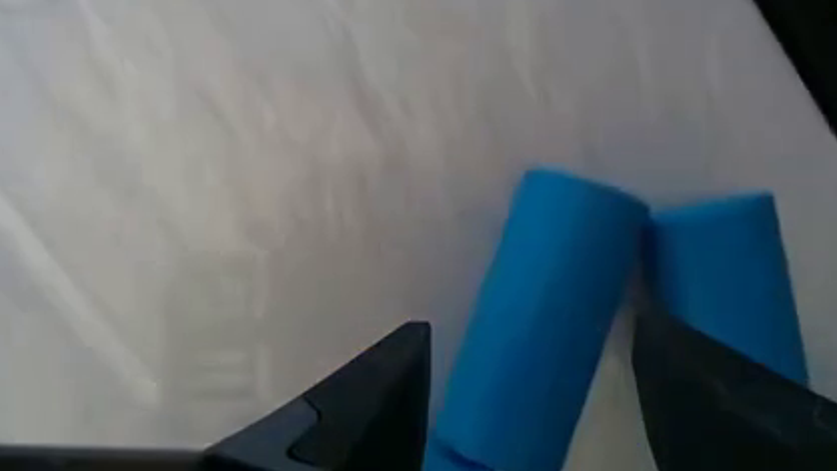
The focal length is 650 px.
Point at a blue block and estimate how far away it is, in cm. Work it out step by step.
Location: (561, 265)
Opposite edges: (490, 465), (591, 182)
Apparent span = sqrt((591 - 490)^2 + (465 - 182)^2) = 300 px
Actual span: about 6.0 cm
Distance = focal length * actual span / apparent span = 650 * 6.0 / 300 = 13.0 cm
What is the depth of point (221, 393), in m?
0.146
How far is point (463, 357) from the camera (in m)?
0.137
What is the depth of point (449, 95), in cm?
15.1
